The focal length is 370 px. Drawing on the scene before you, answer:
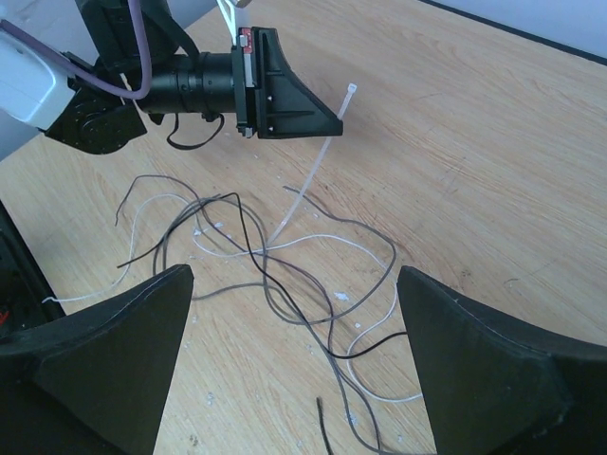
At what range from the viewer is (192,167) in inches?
20.75

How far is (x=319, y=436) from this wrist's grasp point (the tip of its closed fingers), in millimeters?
255

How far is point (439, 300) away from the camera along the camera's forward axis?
10.9 cm

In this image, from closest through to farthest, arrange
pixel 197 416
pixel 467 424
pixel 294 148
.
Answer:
1. pixel 467 424
2. pixel 197 416
3. pixel 294 148

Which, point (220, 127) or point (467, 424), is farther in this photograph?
point (220, 127)

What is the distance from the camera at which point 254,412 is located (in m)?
0.358

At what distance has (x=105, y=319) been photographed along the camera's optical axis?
0.282 feet

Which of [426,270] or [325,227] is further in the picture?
[325,227]

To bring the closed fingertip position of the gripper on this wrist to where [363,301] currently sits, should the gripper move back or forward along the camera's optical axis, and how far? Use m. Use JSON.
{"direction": "forward", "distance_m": 0.241}

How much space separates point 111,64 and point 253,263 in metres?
0.242

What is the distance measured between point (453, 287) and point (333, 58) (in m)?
0.401

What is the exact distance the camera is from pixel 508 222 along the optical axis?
0.401 metres

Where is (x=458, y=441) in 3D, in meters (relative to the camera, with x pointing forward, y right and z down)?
(0.095, 0.040, 0.055)

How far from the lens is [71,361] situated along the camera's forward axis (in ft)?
0.229

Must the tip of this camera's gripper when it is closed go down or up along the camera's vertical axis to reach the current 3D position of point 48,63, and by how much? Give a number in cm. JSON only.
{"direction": "up", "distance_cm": 15.2}

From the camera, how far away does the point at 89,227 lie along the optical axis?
20.07 inches

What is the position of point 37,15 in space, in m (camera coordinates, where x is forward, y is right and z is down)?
(0.611, -0.444, -0.355)

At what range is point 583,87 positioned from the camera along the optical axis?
0.465m

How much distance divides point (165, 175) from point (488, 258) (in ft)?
1.410

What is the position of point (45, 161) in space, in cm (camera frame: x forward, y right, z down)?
(59.7, -42.3, -11.1)

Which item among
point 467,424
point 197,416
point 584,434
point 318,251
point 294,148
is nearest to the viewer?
point 584,434

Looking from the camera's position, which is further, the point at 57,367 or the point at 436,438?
the point at 436,438

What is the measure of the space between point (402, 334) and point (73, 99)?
0.369 metres

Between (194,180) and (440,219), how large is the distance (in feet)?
1.064

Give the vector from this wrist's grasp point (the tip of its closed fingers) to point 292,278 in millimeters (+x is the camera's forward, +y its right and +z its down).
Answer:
(269, -9, 36)

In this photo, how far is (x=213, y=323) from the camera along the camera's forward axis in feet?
1.343

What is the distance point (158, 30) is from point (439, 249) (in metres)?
0.341
